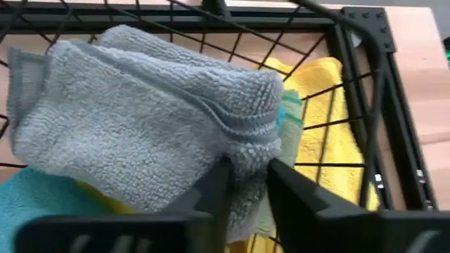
Expressed in the hand's own frame, the displacement to the folded grey towel @ (140, 120) is 2.1 inches left, 0.8 inches up and 0.3 inches forward.
